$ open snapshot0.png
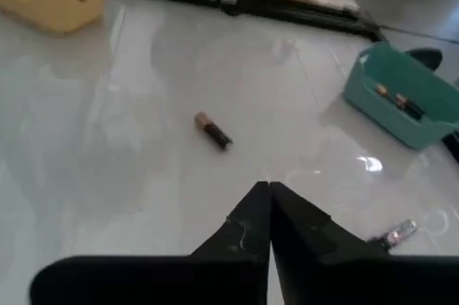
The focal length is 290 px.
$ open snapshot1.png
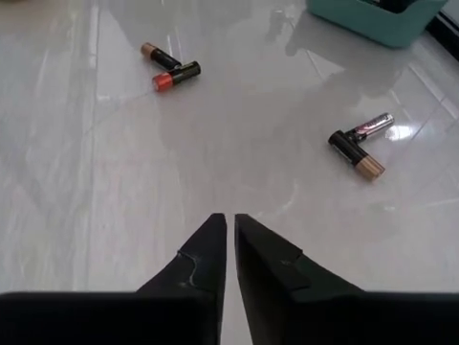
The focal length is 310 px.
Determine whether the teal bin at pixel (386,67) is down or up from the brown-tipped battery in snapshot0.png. up
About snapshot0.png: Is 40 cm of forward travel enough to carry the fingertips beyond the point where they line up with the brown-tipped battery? yep
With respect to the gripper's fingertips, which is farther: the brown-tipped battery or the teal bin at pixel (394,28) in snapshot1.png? teal bin
